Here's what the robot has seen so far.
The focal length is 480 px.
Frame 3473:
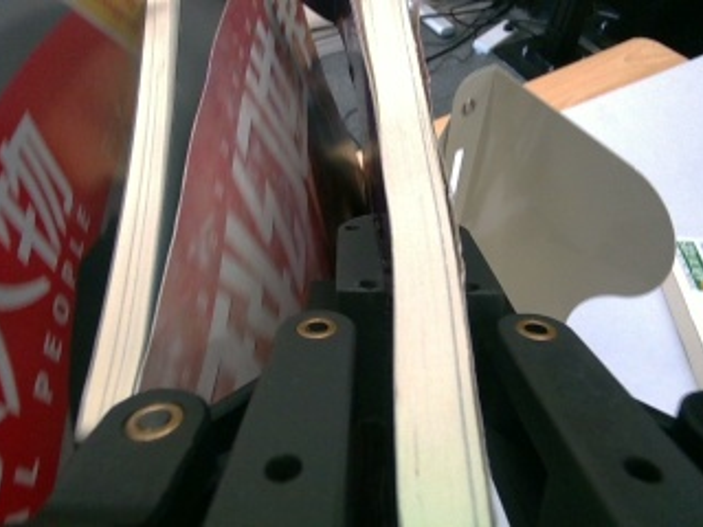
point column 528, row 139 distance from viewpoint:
10 in
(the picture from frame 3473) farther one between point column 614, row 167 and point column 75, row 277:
point column 614, row 167
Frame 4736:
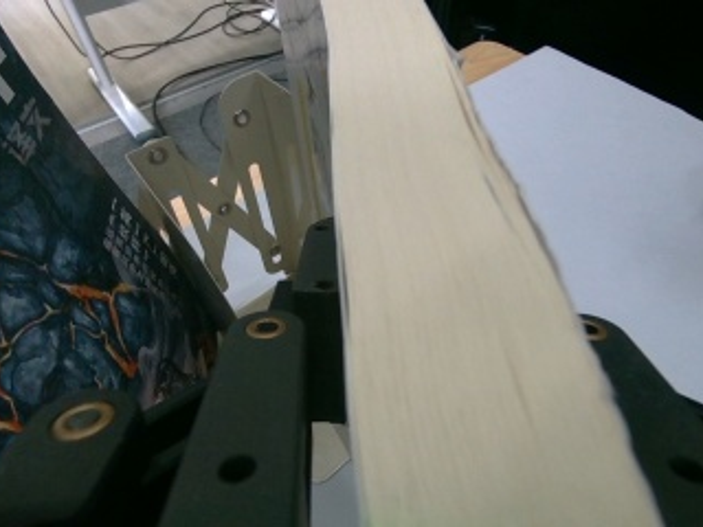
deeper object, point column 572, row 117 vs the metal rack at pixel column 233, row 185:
point column 572, row 117
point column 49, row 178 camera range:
7 in
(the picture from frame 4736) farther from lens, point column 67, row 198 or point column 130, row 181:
point column 130, row 181
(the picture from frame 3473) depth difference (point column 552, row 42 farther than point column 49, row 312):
58 in
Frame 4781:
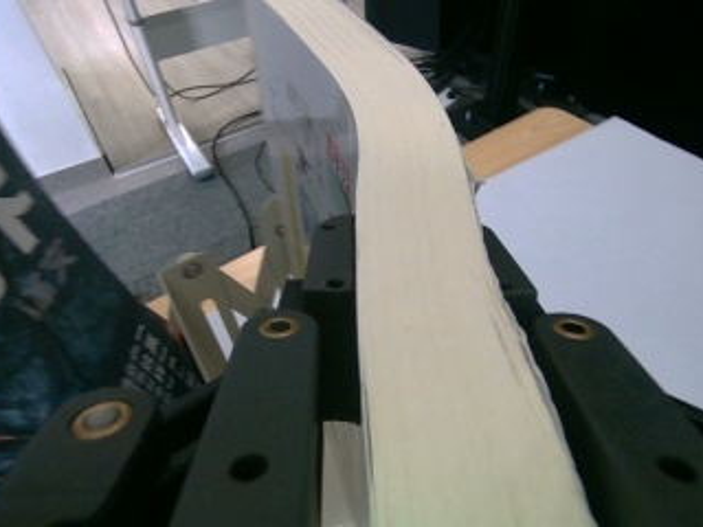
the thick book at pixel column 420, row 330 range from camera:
3 in
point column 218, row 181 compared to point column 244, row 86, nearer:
point column 218, row 181
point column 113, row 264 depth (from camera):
53 in
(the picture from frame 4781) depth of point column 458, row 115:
69 in
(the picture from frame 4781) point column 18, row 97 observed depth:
54 in
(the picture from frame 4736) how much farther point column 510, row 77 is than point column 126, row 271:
13 in
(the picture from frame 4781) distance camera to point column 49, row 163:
59 in
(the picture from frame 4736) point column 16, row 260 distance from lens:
6 in
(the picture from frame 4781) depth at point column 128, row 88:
81 in
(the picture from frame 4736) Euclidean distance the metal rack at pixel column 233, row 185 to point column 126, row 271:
4 in
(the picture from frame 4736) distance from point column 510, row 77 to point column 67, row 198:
20 in
